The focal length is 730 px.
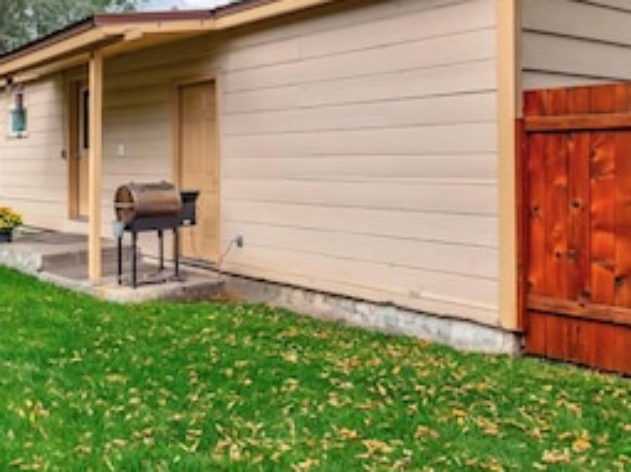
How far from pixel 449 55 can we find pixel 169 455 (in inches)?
145

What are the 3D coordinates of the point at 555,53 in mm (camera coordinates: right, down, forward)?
(1628, -1322, 5710)

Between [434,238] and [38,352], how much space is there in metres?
3.13

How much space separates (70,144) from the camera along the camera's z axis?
10226 mm

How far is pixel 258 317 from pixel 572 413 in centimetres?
297

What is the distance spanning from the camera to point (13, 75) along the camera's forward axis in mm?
8622

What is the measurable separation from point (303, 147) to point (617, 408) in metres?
3.43

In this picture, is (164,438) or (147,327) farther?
(147,327)

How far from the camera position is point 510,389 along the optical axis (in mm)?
4857

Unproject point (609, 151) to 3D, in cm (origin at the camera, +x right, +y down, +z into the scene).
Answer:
(179, -55, 522)

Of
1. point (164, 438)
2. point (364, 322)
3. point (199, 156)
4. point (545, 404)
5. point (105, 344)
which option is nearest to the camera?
point (164, 438)

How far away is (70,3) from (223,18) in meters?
15.8

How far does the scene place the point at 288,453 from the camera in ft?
12.0

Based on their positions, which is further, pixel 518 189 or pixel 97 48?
pixel 97 48

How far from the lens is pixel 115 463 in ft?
11.1

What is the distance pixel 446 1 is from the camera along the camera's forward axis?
573cm

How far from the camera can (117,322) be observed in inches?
243

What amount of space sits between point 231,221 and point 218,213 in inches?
8.9

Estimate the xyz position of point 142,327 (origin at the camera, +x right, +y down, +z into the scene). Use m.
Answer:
(-1.47, 0.77, 6.04)

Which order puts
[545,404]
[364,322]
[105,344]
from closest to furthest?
1. [545,404]
2. [105,344]
3. [364,322]

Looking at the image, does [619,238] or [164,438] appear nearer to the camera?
[164,438]

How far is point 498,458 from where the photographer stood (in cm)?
377

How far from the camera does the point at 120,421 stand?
12.9 feet
